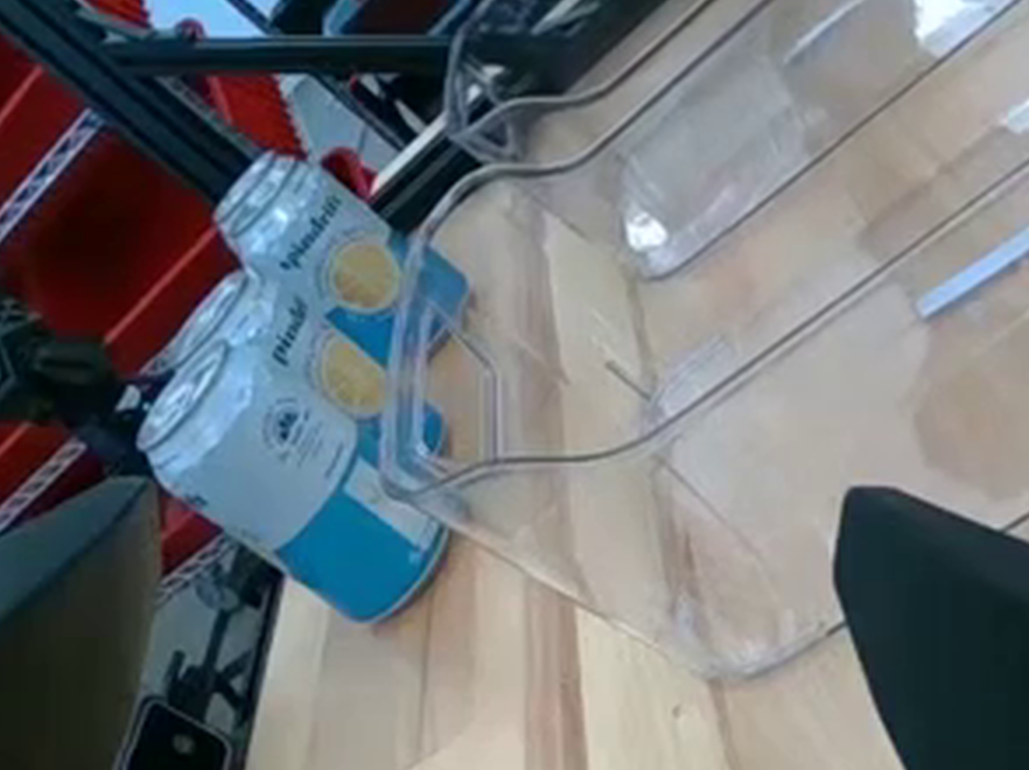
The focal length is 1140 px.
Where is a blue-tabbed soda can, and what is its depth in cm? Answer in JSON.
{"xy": [246, 442], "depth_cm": 42.5}
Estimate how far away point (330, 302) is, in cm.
59.3
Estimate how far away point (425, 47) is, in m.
0.756
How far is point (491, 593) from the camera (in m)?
0.416
